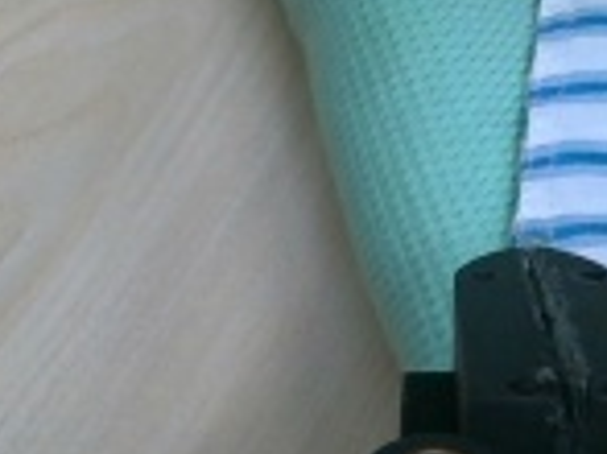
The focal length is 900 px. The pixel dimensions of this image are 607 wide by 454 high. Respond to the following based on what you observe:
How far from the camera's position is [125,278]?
0.171 m

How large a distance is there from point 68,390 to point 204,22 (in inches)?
3.32

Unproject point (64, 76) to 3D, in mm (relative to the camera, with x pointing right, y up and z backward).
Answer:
(-47, 30, -193)

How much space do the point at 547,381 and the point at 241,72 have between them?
13.2cm

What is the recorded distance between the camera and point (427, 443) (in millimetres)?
72

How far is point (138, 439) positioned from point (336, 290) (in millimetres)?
44

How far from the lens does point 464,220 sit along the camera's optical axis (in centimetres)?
14.4

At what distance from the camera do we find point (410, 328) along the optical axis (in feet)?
0.465

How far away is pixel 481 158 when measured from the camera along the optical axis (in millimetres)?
153

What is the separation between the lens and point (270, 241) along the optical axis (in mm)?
175

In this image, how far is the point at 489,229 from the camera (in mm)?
143

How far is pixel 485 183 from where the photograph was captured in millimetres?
149

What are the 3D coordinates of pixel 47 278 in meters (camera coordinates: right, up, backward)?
(-0.045, -0.010, -0.171)

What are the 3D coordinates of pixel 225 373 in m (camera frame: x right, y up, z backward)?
(-0.013, -0.026, -0.162)

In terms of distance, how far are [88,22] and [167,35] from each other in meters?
0.016

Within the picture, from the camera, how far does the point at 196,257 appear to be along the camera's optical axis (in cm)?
17.3

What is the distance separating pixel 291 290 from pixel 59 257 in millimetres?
42
